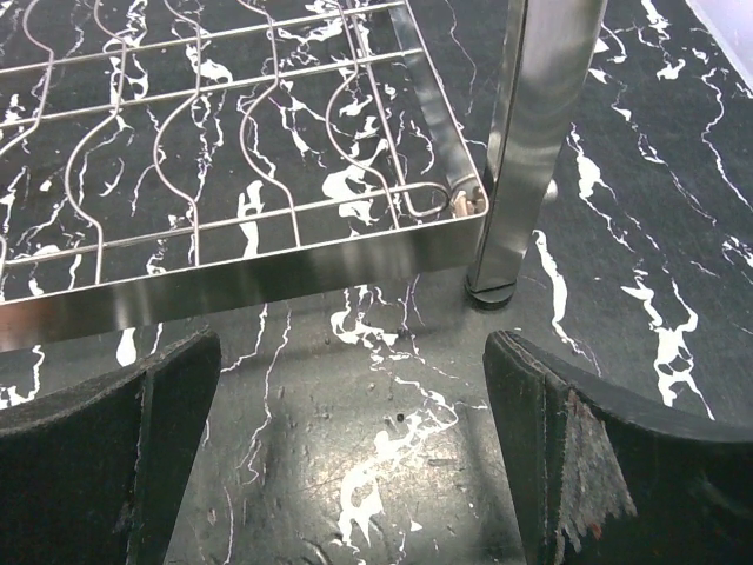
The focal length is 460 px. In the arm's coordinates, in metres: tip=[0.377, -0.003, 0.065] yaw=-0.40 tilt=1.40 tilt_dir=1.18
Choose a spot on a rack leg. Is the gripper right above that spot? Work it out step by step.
Rack leg: at (553, 34)
Where the gripper would land: (365, 388)
Offset right in the picture ~ 0.053 m
Offset up in the picture ~ 0.039 m
Picture right, in the arm's axes = (cos(yaw), sin(yaw)) = (cos(-0.40), sin(-0.40)) = (0.921, -0.389)
Picture up, in the arm's axes = (-sin(yaw), cos(yaw)) = (0.389, 0.921)
Move = offset right * picture right + offset up * picture up = 0.053 * (0.921, -0.389) + 0.039 * (0.389, 0.921) = (0.064, 0.015) m
Goal = tip + move = (0.377, -0.003) + (0.064, 0.015) = (0.441, 0.012) m
Distance to move = sqrt(0.064**2 + 0.015**2) = 0.066 m
Lined up (within 0.02 m)? 0.066 >= 0.02, so no
